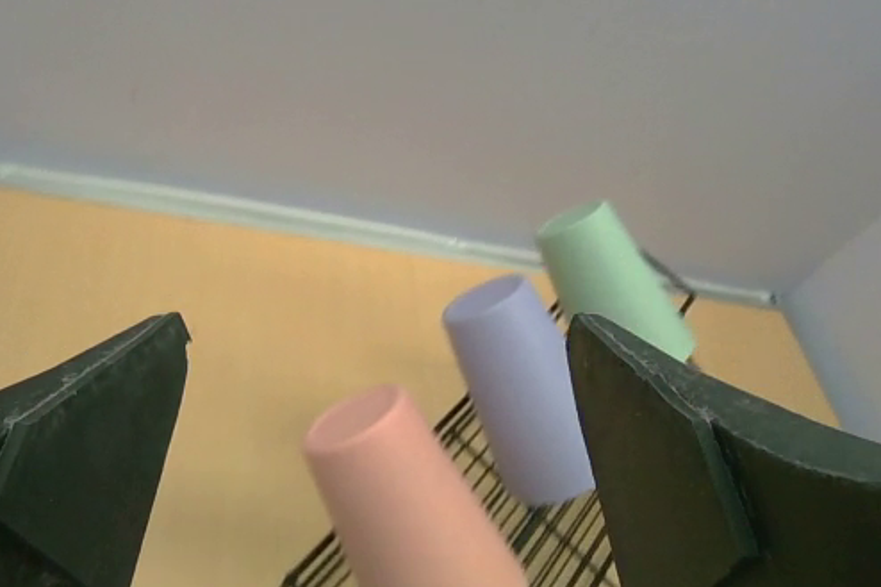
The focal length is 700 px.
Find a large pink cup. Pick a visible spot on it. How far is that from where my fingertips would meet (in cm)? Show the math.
Where the fingertips would meet: at (377, 327), depth ≈ 14.9 cm
Large pink cup: at (441, 578), depth ≈ 33.4 cm
Ahead = object depth - fingertip depth = 33.4 - 14.9 = 18.5 cm
Right of the fingertips ≈ 2.4 cm
Down from the fingertips ≈ 14.1 cm
Total distance = sqrt(ahead^2 + right^2 + down^2) = sqrt(18.5^2 + 2.4^2 + 14.1^2) = 23.4 cm
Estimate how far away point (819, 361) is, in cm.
100.5
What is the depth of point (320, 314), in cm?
77.8
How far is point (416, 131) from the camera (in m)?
0.789
